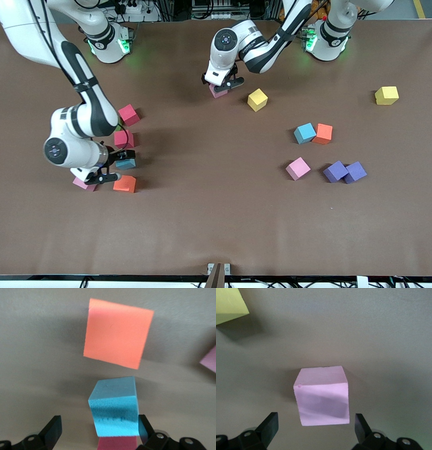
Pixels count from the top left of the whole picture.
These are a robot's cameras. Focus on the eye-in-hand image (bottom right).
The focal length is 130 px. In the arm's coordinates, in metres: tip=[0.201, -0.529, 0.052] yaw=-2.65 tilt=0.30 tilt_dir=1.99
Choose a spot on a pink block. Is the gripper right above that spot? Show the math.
Pink block: at (322, 396)
Spot straight below the gripper: (316, 419)
Error right in the picture ≈ 0.008 m
Error up in the picture ≈ 0.036 m
Picture right, in the arm's axes = (cos(yaw), sin(yaw)) = (cos(-2.65), sin(-2.65)) = (-0.882, -0.472)
Picture up, in the arm's axes = (-sin(yaw), cos(yaw)) = (0.472, -0.882)
Move = error right × picture right + error up × picture up = 0.008 × (-0.882, -0.472) + 0.036 × (0.472, -0.882) = (0.010, -0.036) m
New position = tip + move = (0.201, -0.529) + (0.010, -0.036) = (0.211, -0.565) m
Length of the move = √(0.010² + (-0.036)²) = 0.037 m
Lined up (within 0.02 m)? 0.037 ≥ 0.02, so no
